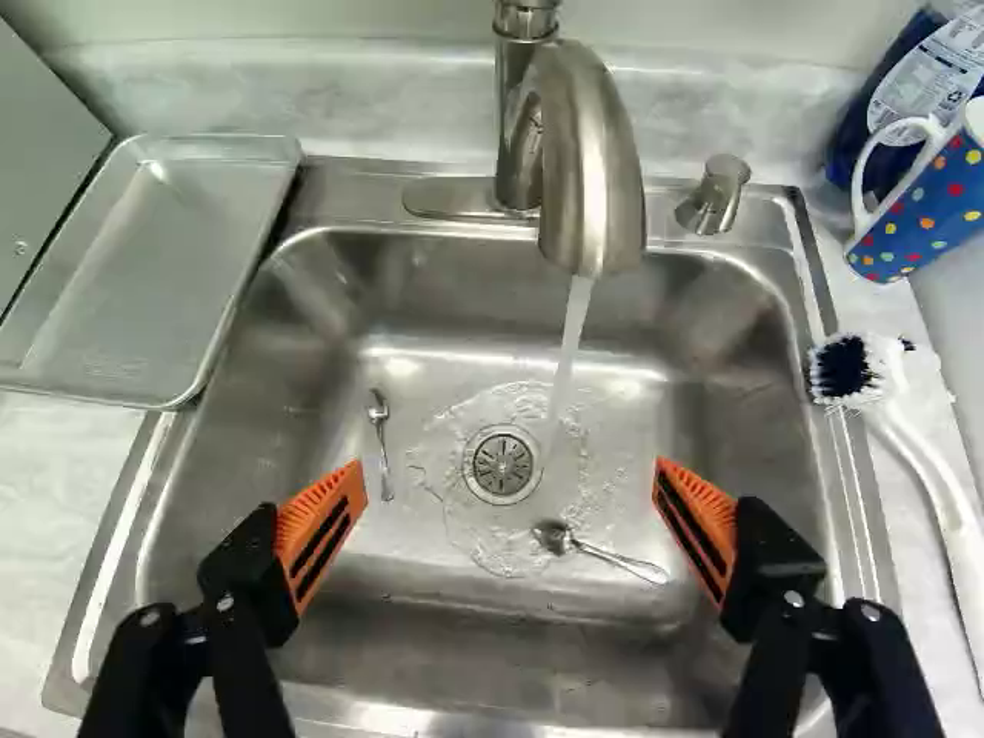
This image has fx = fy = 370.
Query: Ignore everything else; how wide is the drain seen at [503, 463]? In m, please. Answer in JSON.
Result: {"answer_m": 0.102}
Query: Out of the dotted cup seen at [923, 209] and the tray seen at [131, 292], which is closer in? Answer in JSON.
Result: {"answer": "dotted cup"}
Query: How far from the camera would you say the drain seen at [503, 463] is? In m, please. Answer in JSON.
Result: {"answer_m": 0.517}
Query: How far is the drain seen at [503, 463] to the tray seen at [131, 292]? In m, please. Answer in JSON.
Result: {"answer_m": 0.457}
